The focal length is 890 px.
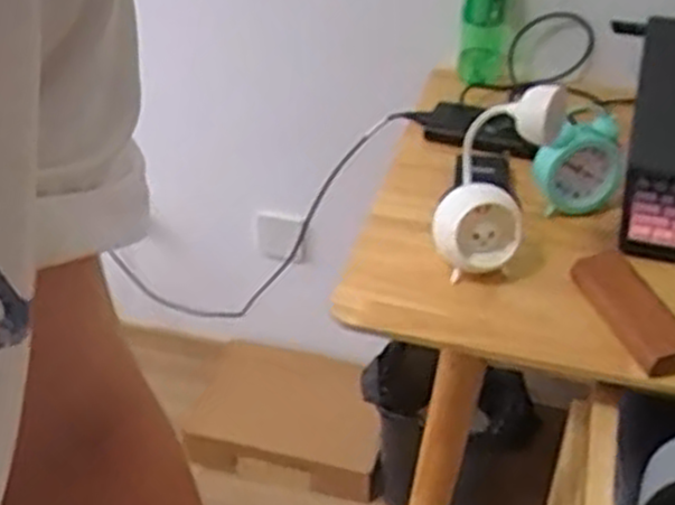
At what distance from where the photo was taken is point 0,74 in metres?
0.23

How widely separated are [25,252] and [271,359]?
154.9 cm

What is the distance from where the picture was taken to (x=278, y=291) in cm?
170.5

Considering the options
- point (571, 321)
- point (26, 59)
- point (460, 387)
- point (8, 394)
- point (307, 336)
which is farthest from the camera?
point (307, 336)

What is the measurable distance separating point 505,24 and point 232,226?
696 mm

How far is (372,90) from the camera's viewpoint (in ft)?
4.73

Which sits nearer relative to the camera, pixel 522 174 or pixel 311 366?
pixel 522 174

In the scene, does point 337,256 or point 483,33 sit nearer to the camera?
point 483,33

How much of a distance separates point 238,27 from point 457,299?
0.81 meters

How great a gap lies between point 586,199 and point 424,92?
15.63 inches

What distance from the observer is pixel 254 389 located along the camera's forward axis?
5.873ft

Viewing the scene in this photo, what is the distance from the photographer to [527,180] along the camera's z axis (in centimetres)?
109.7

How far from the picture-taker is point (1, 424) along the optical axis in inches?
10.57

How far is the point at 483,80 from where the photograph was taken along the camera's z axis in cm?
133.1

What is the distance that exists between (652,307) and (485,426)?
679mm

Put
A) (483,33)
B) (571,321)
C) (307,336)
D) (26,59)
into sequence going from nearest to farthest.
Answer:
(26,59)
(571,321)
(483,33)
(307,336)

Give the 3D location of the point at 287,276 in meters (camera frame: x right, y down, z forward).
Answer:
(-0.095, 0.044, 1.683)

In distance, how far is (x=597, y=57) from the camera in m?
1.27

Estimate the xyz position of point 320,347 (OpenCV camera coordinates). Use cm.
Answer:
(-3.2, 18.1, 169.9)

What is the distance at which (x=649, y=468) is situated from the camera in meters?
0.84

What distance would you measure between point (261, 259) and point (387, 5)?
22.33 inches

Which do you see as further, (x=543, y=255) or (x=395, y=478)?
(x=395, y=478)

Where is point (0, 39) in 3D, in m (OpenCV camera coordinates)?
(-0.085, -0.054, 0.225)
